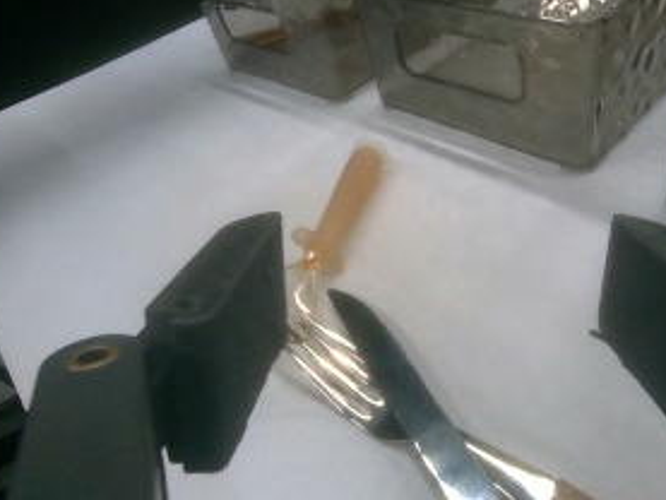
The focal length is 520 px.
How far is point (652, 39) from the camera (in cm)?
24.8
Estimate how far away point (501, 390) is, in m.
0.184
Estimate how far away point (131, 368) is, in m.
0.062
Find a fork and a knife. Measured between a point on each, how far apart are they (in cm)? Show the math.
Fork: pixel (320, 349), depth ≈ 21.0 cm
Knife: pixel (436, 438), depth ≈ 17.2 cm
Difference in the image plane ≈ 4.8 cm
Depth difference = 21.0 − 17.2 = 3.8 cm
Total distance = √(difference in the image plane² + depth difference²) = √(4.8² + 3.8²) = 6.1 cm
